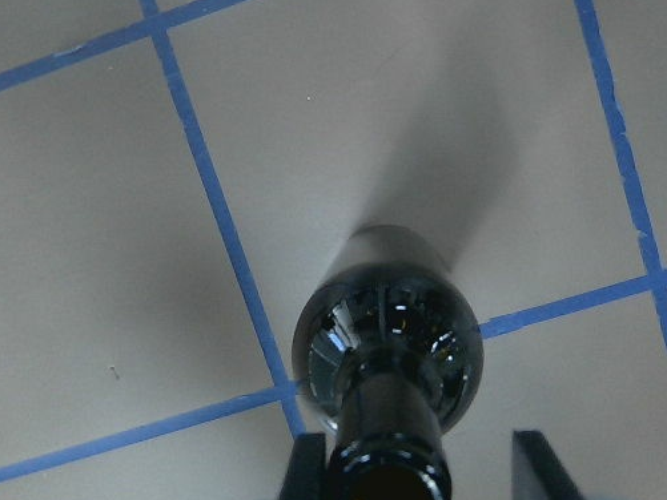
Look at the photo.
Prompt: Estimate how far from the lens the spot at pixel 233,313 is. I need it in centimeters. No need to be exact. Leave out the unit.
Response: 39

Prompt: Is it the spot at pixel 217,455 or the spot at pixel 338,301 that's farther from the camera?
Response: spot at pixel 217,455

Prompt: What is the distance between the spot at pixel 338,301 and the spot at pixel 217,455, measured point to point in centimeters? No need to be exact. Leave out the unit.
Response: 23

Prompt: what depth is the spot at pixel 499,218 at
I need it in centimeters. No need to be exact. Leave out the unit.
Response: 36

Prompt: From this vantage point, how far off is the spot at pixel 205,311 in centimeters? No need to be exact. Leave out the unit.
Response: 40

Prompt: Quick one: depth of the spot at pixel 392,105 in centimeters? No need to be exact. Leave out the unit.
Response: 36

